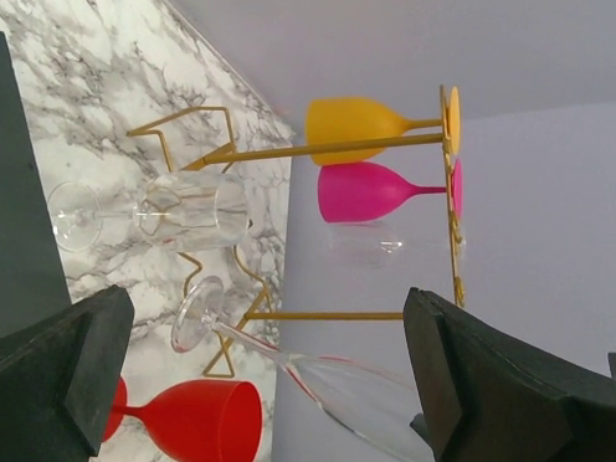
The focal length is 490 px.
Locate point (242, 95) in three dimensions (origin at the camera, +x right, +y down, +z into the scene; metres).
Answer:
(-0.107, -0.222, 0.796)

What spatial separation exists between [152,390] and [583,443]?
573mm

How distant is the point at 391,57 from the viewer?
2.425 feet

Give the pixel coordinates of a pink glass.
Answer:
[365, 190]

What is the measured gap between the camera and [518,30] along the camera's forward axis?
0.66 metres

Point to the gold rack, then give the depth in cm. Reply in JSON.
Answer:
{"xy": [334, 316], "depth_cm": 65.5}

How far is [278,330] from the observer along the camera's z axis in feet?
3.08

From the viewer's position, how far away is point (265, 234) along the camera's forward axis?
85.9cm

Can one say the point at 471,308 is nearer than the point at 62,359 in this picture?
No

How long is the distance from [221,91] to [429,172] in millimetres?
412

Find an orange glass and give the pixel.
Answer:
[353, 124]

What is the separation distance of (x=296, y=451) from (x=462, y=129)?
661mm

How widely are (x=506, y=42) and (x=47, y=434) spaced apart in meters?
0.74

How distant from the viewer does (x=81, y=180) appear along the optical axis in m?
0.48

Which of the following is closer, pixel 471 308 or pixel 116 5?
pixel 116 5

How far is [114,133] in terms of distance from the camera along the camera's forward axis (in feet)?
1.71

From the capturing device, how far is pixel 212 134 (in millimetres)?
706

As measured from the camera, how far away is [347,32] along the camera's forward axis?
68.3cm

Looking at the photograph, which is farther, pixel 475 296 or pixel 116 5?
pixel 475 296

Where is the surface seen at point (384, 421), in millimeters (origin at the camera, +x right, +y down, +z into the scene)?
(55, 137, 348)
